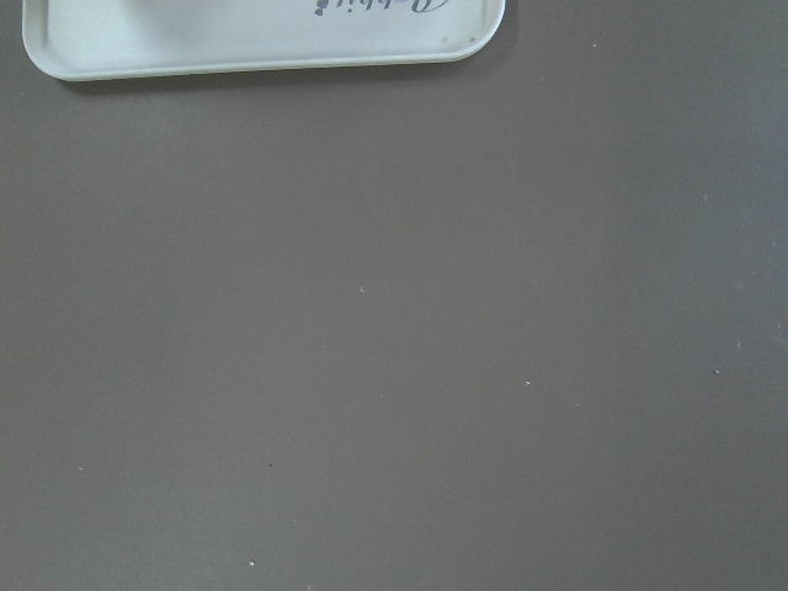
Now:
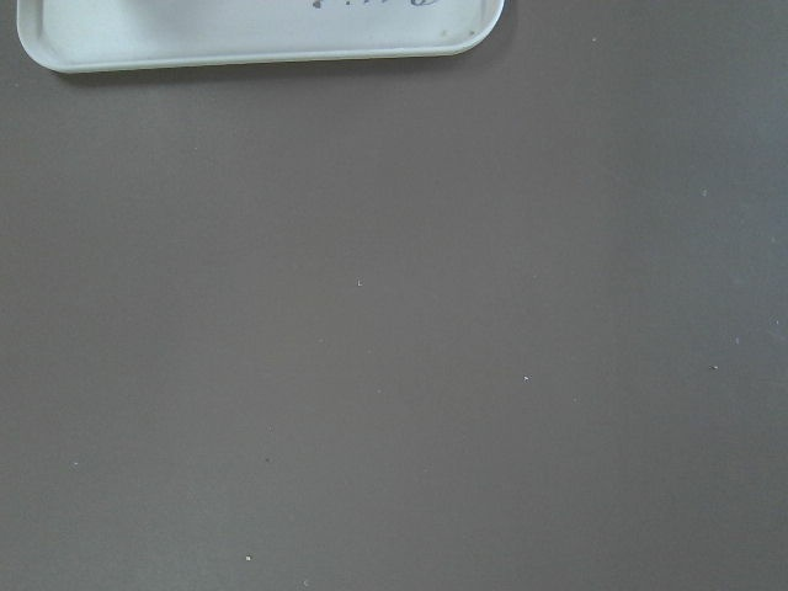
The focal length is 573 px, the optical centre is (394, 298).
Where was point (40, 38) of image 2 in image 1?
[45, 47]
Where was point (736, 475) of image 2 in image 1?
[739, 480]
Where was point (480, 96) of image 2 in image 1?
[481, 102]
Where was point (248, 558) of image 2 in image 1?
[251, 563]
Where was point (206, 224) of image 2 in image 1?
[209, 231]
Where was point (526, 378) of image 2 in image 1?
[528, 383]
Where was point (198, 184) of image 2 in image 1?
[201, 191]
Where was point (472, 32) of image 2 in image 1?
[473, 39]
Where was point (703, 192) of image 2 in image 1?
[704, 197]
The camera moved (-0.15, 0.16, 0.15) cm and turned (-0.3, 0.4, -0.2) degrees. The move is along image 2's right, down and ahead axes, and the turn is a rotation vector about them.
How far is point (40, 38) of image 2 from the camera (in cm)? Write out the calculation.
Match in image 1: (45, 47)
Lens distortion: small
Without the rotation = (45, 47) rotated by (0.3, -0.4, 0.2) degrees = (40, 41)
Shift in y = 41 - 38 = 3 px, too small to triangulate
Depth ≈ 36.6 cm
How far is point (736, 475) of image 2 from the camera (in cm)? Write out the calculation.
Match in image 1: (739, 480)
Lens distortion: small
Without the rotation = (739, 480) rotated by (0.3, -0.4, 0.2) degrees = (732, 477)
Shift in x = 732 - 736 = -4 px, too small to triangulate
Depth ≈ 32.7 cm
